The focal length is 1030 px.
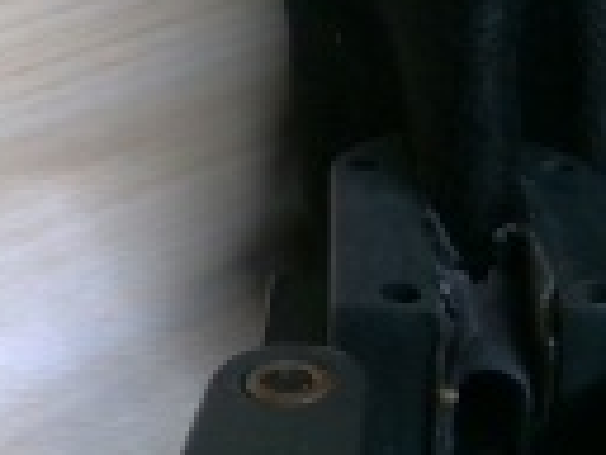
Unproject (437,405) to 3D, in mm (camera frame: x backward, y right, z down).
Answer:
(-83, 11, 14)

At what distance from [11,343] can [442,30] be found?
7.4 cm

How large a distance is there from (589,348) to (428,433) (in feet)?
0.049

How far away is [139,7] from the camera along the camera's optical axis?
138 millimetres

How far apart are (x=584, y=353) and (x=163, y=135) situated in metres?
0.080

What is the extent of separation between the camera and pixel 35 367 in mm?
142

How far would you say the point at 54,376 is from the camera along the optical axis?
0.143 meters

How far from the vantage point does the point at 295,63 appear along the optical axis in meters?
0.144

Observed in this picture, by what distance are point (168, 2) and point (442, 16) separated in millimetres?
53

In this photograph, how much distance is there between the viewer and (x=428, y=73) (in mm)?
100

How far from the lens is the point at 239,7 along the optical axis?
0.145 metres

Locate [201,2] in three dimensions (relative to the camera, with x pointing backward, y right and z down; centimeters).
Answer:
(-14.2, -1.4, -3.1)

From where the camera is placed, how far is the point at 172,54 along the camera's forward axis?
142 millimetres

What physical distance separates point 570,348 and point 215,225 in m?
0.079

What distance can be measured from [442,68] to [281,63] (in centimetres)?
5.4

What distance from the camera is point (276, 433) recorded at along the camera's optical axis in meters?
0.068

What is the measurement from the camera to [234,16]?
0.144m

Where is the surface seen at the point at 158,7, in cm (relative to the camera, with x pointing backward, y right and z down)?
(-13.9, -1.9, -3.0)
